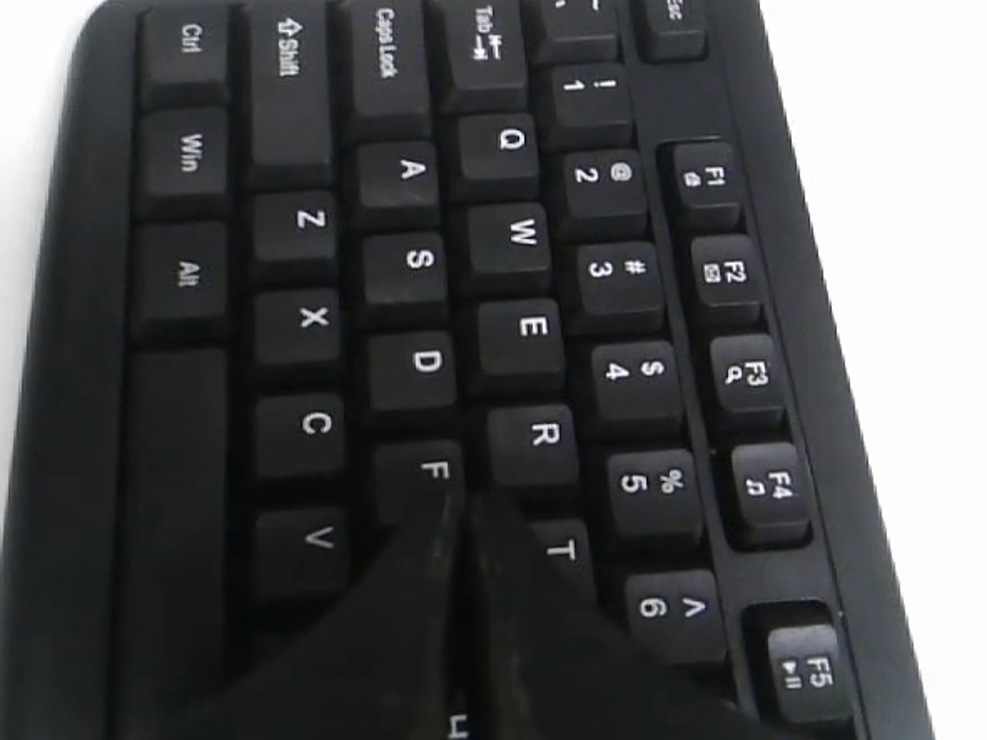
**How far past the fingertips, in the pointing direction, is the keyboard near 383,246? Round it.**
2 inches

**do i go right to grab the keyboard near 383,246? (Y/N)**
N

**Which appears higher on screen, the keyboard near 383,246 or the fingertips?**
the keyboard near 383,246

